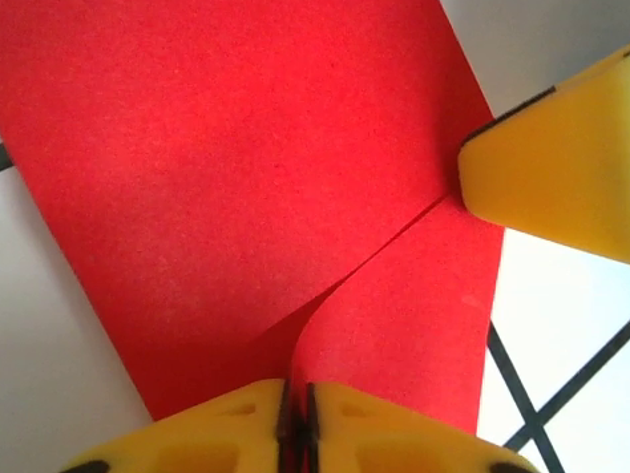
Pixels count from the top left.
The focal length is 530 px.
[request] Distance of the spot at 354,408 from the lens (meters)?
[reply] 0.081 m
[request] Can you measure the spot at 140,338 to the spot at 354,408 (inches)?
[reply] 1.4 in
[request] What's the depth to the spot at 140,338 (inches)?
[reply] 3.4 in
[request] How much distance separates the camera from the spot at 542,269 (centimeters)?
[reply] 12.6 cm
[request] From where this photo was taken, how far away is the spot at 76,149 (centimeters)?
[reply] 8.3 cm
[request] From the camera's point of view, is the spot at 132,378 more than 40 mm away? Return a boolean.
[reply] true
